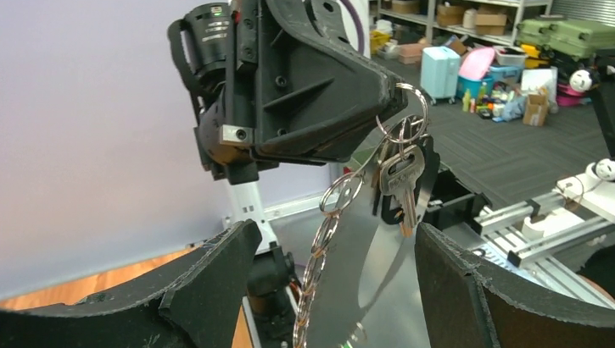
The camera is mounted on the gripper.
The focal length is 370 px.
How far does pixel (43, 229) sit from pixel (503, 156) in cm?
278.4
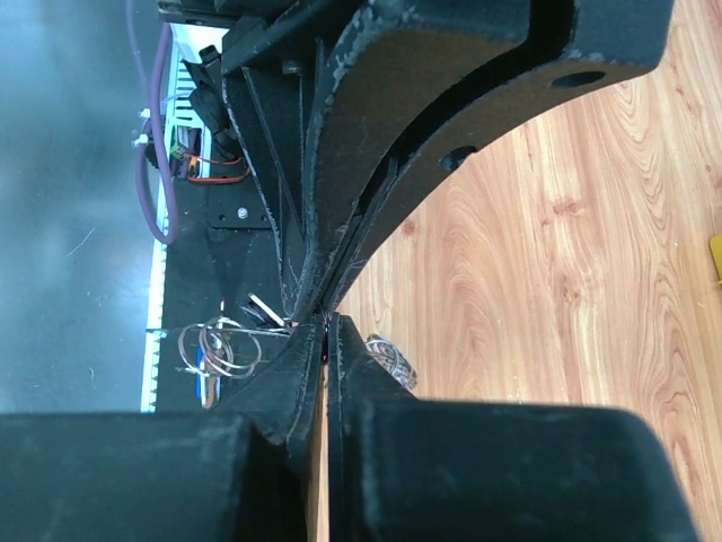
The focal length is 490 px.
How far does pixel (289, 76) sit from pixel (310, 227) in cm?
3.9
